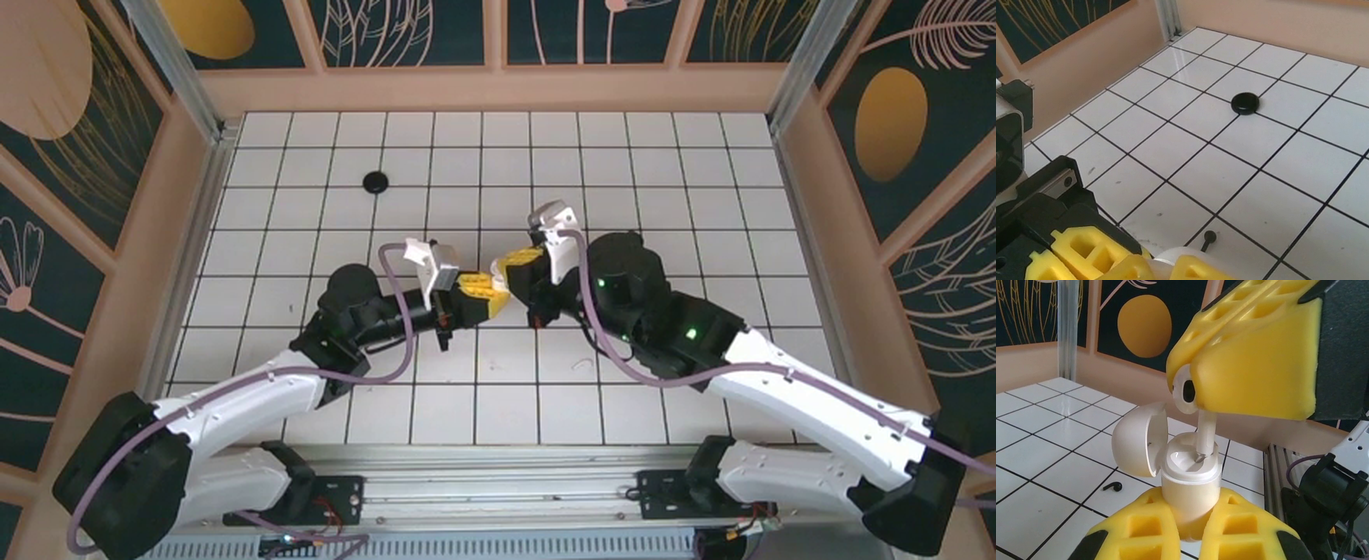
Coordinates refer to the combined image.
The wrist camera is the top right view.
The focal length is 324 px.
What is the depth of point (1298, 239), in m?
0.389
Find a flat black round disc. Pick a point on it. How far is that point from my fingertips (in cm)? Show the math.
Where the fingertips would meet: at (1163, 277), depth ~ 9.3 cm
Flat black round disc: at (1246, 104), depth ~ 55.5 cm
Ahead = object depth - fingertip depth = 55.5 - 9.3 = 46.2 cm
Right of the fingertips ~ 15.4 cm
Down from the fingertips ~ -12.8 cm
Total distance = sqrt(ahead**2 + right**2 + down**2) = sqrt(46.2**2 + 15.4**2 + (-12.8)**2) = 50.4 cm
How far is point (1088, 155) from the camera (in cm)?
58.7
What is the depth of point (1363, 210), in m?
0.394
